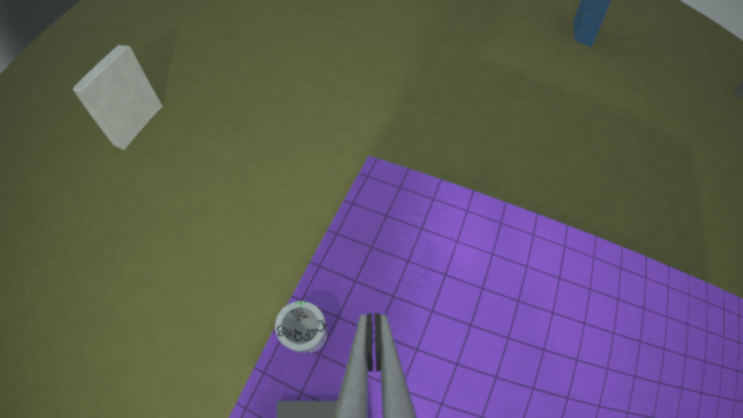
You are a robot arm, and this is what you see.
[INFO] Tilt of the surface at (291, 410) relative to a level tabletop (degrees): 0
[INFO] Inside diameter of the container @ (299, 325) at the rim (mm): 24
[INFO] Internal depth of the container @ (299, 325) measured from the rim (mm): 22
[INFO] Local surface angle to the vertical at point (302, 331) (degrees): 90
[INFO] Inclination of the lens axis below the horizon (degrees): 59
